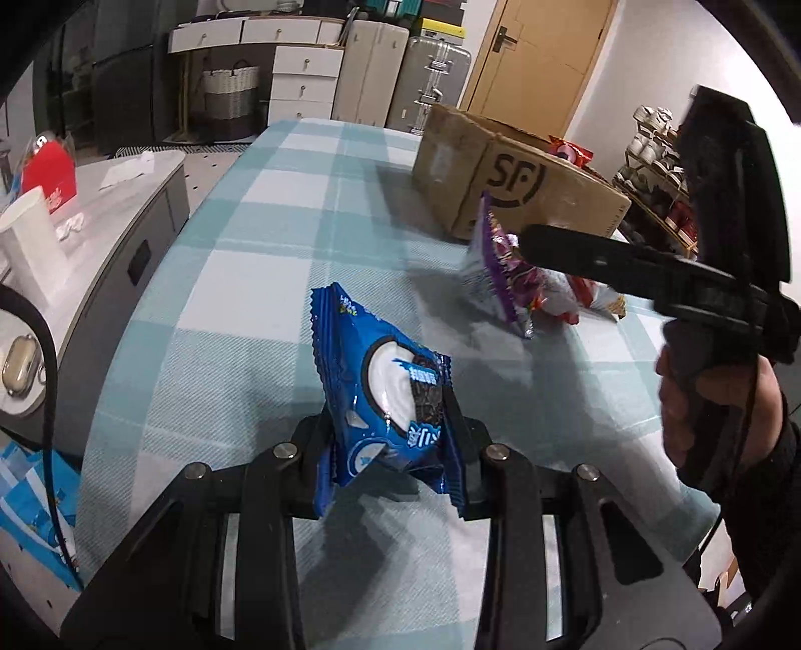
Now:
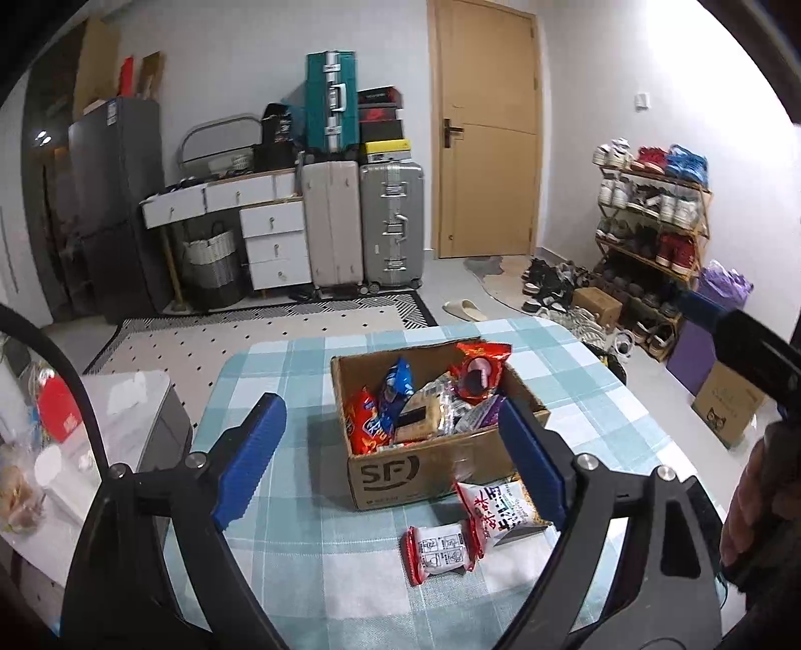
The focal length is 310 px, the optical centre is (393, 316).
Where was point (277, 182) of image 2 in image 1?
[323, 28]
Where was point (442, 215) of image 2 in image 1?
[470, 108]
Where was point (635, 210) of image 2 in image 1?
[659, 170]
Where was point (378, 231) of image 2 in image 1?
[411, 98]
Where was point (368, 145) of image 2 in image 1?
[424, 21]
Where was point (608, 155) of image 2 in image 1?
[649, 116]
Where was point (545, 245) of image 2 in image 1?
hidden
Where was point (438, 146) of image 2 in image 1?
[488, 48]
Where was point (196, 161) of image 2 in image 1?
[238, 2]
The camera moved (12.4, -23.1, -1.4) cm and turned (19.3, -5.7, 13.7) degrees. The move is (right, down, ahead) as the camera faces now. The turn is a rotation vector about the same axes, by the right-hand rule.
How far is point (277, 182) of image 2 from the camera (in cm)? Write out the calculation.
In image 1: (323, 28)
Lens distortion: too large to triangulate
Depth ≈ 168.7 cm
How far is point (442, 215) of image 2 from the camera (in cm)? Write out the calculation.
In image 1: (470, 108)
Lens distortion: too large to triangulate
Depth ≈ 266.7 cm
